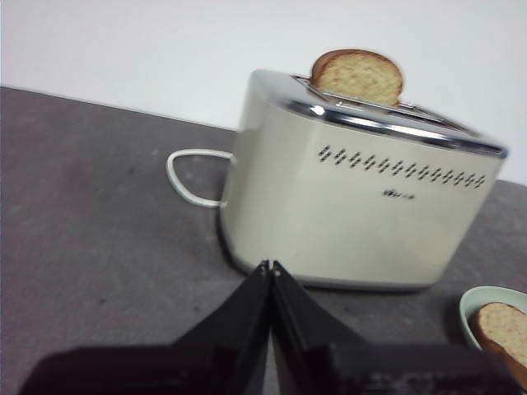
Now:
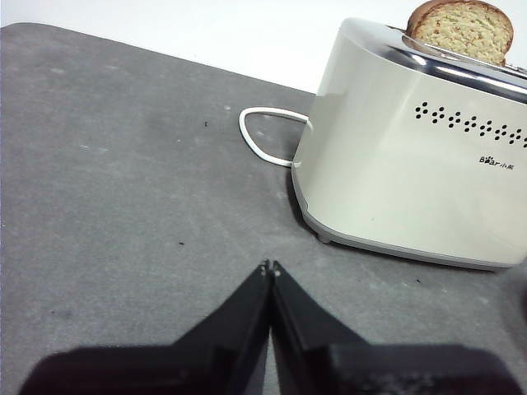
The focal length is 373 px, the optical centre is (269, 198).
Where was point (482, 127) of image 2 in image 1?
[380, 165]
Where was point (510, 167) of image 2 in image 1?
[412, 197]
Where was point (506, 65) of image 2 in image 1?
[401, 105]
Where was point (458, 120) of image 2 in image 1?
[358, 160]
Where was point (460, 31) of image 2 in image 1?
[356, 78]
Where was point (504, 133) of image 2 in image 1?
[401, 168]
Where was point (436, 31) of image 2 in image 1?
[335, 79]
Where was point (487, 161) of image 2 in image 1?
[390, 194]
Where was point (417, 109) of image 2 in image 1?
[321, 153]
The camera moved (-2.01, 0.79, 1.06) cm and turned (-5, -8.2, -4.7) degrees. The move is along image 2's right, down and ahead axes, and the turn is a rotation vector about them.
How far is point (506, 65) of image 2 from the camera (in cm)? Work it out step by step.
In image 1: (401, 105)
Lens distortion: small
Without the rotation = (401, 105) rotated by (5, 8.2, 4.7) degrees = (479, 77)
Parallax in x = 479 - 506 = -27 px
Pixels from centre = 479 - 269 = 210 px
Depth = (focal length · move right - pixels from centre · move ahead) / parallax = (373 · (-2.01) - 210 · 1.06) / (-27) = (-749.73 - 222.6) / (-27) = -972.33 / (-27) = 36.0 cm
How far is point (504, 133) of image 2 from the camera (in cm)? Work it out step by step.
In image 1: (401, 168)
Lens distortion: small
Without the rotation = (401, 168) rotated by (5, 8.2, 4.7) degrees = (470, 146)
Parallax in x = 470 - 504 = -34 px
Pixels from centre = 470 - 269 = 201 px
Depth = (focal length · move right - pixels from centre · move ahead) / parallax = (373 · (-2.01) - 201 · 1.06) / (-34) = (-749.73 - 213.06) / (-34) = -962.79 / (-34) = 28.3 cm
